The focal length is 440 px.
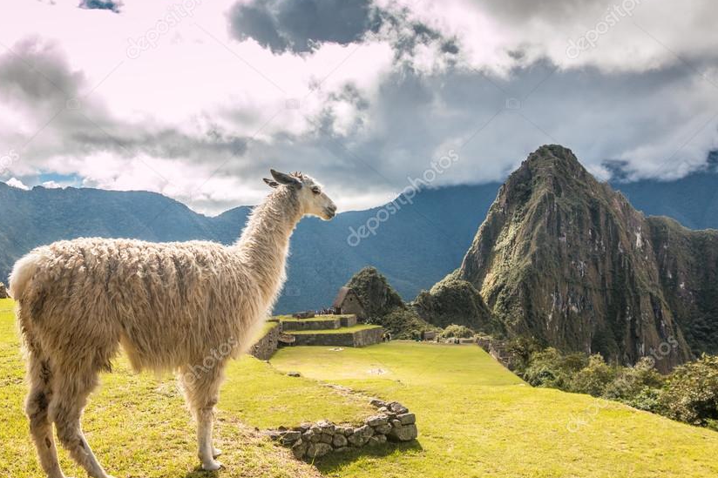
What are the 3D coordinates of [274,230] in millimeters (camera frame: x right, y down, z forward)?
(-1099, -107, 5767)

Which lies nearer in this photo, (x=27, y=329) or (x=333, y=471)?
(x=27, y=329)

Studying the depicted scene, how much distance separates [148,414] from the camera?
6.24 meters

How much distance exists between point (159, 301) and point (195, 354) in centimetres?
70

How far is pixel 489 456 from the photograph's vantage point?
7.61 metres

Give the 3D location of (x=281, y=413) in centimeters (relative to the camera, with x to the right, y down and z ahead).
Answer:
(-133, 298, 750)

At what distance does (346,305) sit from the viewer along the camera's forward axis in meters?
46.5

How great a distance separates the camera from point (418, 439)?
320 inches

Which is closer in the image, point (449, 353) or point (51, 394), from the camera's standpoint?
point (51, 394)

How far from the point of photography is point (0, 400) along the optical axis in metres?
6.12

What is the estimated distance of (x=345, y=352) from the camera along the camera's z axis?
25.2m

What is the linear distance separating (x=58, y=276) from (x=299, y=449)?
415 cm

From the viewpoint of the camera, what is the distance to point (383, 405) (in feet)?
27.6

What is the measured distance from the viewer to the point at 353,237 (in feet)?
74.0

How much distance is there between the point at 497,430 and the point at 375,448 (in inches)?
122

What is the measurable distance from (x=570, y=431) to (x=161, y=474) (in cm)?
817

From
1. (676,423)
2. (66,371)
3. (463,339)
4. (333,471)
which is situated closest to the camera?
(66,371)

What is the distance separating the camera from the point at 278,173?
6.02 meters

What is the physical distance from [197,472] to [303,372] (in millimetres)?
13528

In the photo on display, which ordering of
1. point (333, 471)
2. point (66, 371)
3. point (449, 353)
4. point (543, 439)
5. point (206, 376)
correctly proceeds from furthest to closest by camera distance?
point (449, 353) → point (543, 439) → point (333, 471) → point (206, 376) → point (66, 371)

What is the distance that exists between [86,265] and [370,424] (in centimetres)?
525

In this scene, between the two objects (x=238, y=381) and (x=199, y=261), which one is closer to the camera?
(x=199, y=261)

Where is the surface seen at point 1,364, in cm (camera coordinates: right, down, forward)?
(-662, 233, 811)
